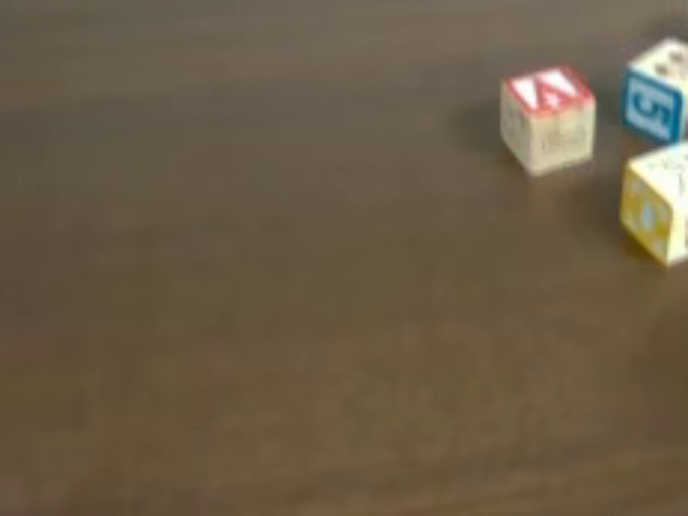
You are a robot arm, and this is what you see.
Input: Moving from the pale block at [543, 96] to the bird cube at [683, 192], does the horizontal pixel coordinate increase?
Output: Yes.
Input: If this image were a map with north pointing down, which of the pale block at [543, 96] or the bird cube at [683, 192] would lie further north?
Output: The bird cube.
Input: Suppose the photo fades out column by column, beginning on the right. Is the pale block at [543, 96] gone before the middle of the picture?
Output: Yes.
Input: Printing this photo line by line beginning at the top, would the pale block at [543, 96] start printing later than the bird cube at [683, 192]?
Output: No.
